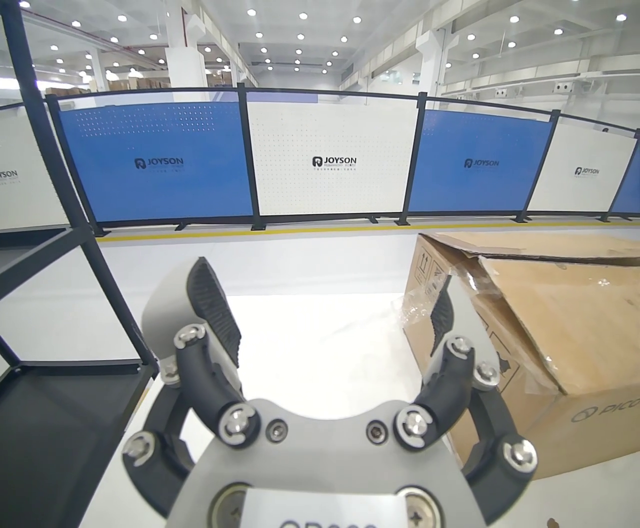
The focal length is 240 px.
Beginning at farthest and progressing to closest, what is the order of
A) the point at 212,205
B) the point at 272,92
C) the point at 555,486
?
the point at 212,205 → the point at 272,92 → the point at 555,486

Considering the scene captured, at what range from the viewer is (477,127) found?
2.13 m

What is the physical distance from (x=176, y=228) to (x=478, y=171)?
3033mm

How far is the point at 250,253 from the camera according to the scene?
1.90 meters

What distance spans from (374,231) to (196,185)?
1.68m

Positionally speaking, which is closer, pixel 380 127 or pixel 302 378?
pixel 302 378

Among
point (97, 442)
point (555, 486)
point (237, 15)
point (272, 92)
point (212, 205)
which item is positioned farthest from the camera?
point (237, 15)

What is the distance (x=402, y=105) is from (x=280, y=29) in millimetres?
4819

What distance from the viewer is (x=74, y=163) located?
184.0 centimetres

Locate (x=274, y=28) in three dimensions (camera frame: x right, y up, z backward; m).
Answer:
(-1.105, 4.954, -4.712)

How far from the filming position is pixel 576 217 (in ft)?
9.07

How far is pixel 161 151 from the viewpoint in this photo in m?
1.90

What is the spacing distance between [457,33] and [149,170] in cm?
634.6

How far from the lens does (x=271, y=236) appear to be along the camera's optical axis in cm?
217.4

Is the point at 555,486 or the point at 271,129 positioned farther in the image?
the point at 271,129

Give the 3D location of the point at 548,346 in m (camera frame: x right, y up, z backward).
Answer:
(0.155, -0.058, -0.156)

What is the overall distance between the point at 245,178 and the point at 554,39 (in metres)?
7.68

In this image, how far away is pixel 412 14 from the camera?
473.2 cm

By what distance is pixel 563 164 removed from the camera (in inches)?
92.97

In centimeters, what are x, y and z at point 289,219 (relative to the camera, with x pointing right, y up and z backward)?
(-36.2, 44.7, -235.4)

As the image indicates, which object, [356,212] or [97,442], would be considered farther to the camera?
[356,212]

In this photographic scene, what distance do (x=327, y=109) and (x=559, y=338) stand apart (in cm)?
221.2

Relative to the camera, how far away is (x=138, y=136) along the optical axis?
1.82m
